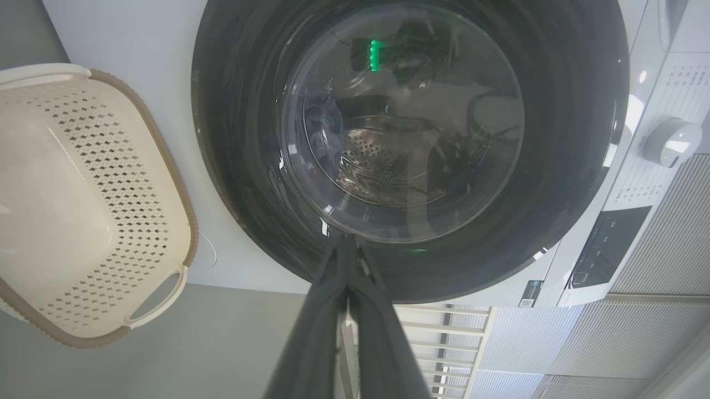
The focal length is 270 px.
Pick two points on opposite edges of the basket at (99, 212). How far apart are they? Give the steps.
Real size ≈ 30.3 cm
Edge pixels: (99, 71), (99, 346)
Size in pixels = 346 - 71 = 275 px
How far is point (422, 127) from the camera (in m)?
0.338
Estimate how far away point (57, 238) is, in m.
0.353
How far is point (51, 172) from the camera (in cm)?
34.9
